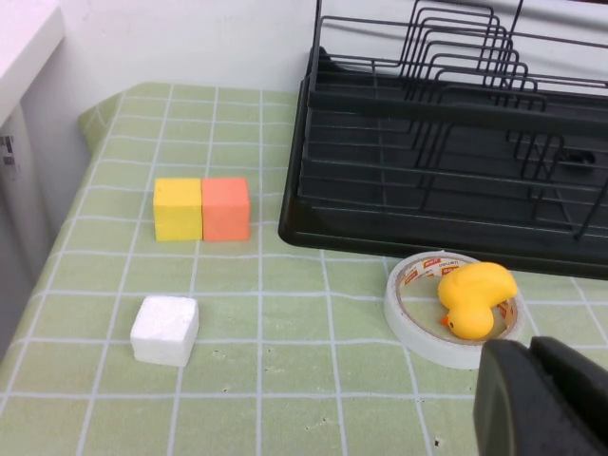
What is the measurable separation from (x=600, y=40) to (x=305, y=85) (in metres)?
0.36

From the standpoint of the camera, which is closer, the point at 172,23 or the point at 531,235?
the point at 531,235

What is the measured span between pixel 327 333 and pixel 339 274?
0.06 m

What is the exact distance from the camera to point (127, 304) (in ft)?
1.35

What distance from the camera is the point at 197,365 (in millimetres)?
375

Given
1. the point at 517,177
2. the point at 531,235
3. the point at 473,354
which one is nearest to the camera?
the point at 473,354

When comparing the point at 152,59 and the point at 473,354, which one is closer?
the point at 473,354

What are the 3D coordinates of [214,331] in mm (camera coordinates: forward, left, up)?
(397, 60, -66)

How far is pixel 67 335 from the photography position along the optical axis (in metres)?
0.39

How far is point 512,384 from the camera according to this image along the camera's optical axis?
0.09m

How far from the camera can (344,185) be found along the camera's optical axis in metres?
0.51

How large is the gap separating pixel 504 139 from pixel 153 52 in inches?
16.13

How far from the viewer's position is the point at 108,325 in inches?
15.56

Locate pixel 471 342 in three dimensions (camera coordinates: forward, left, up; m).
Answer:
(0.386, -0.114, -0.071)

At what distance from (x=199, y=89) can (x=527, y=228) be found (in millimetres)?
417

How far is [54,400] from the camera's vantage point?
34.8 cm

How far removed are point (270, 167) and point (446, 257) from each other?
0.669 feet

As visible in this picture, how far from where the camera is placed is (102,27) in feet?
2.15

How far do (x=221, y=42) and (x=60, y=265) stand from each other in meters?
0.35

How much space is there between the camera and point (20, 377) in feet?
1.18

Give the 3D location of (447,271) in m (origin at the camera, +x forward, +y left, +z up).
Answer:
(0.453, -0.116, -0.028)

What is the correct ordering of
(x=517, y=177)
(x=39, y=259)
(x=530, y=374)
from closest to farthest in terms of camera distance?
(x=530, y=374) < (x=517, y=177) < (x=39, y=259)
